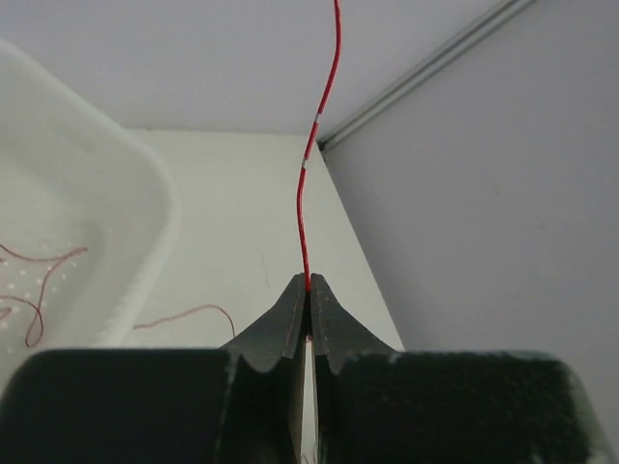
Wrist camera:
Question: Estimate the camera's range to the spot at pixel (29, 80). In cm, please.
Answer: 37.9 cm

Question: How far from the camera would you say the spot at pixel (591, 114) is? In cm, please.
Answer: 61.0 cm

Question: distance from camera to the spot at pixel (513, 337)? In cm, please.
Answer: 74.6 cm

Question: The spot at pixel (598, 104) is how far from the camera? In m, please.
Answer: 0.602 m

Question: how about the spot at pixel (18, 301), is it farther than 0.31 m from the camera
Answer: yes

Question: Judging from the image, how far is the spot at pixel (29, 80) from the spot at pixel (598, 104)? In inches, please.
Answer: 31.0 in

